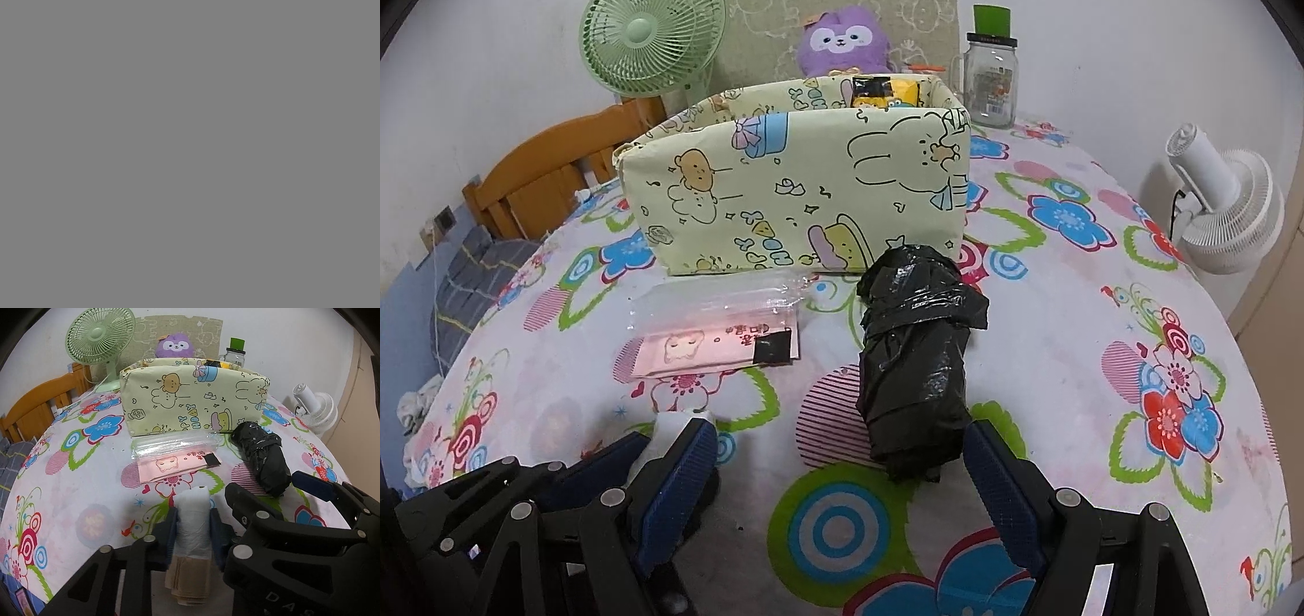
### what depth is the surface at (67, 484) at
1) 56.6 centimetres
2) 115.0 centimetres
3) 13.7 centimetres
4) 27.8 centimetres
3)

### what depth is the pink packet at (175, 455) at
1) 10.4 centimetres
2) 16.3 centimetres
2)

### what depth is the cartoon-print storage box at (190, 402) at
1) 8.3 centimetres
2) 16.3 centimetres
3) 11.6 centimetres
4) 5.9 centimetres
2)

